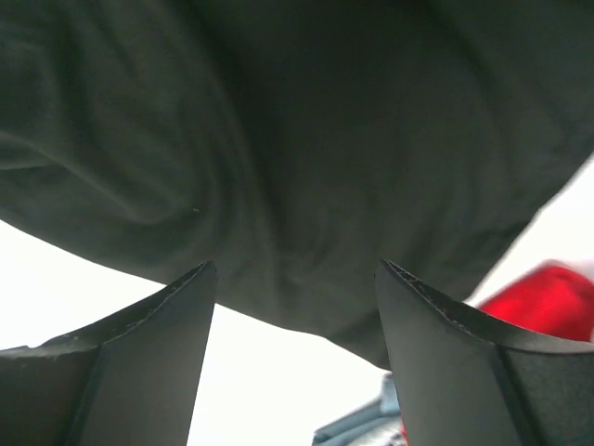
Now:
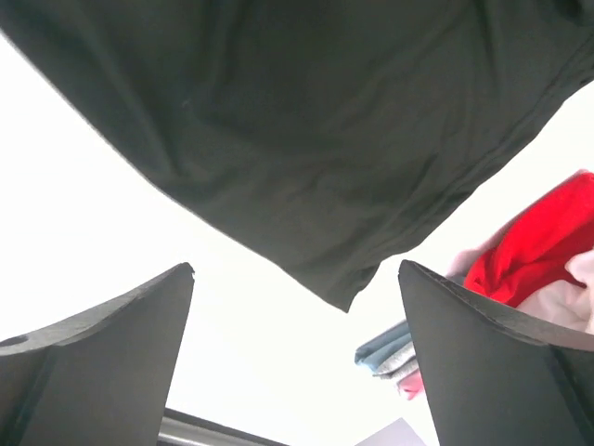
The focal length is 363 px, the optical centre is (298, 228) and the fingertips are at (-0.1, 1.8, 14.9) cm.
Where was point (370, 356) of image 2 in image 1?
[325, 443]
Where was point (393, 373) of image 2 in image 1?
out of view
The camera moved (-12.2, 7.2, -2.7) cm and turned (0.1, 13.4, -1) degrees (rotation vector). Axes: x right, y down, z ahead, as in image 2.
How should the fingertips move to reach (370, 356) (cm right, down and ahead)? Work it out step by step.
Same point in image 1: (325, 443)
Lens distortion: small
Corrected for the turn = (325, 443) rotated by (-0.1, -13.4, 1) degrees = (236, 446)
Disparity in x = 236 - 370 = -134 px
Pixels from centre = 236 - 298 = -62 px
Depth = (focal length * move right - pixels from centre * move ahead) / disparity = (363 * (-12.2) - (-62) * (-2.7)) / (-134) = (-4428.6 - 167.4) / (-134) = -4596 / (-134) = 34.3 cm
Right of the camera = (x - centre x) * depth / focal length = (370 - 298) * 34.3 / 363 = 6.8 cm
Down from the camera = (y - centre y) * depth / focal length = (356 - 228) * 34.3 / 363 = 12.1 cm
From the fingertips = (right, down, depth) - fingertips = (6.8, 12.1, 34.3) - (-0.1, 1.8, 14.9) = (6.9, 10.3, 19.4) cm
Between the fingers? no
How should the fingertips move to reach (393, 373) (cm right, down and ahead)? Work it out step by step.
Same point in image 1: out of view, so can't triangulate
Depth: about 33.3 cm
Right of the camera: about 8.8 cm
Down from the camera: about 13.5 cm
From the fingertips = (right, down, depth) - fingertips = (8.8, 13.5, 33.3) - (-0.1, 1.8, 14.9) = (8.9, 11.7, 18.4) cm
Between the fingers? no
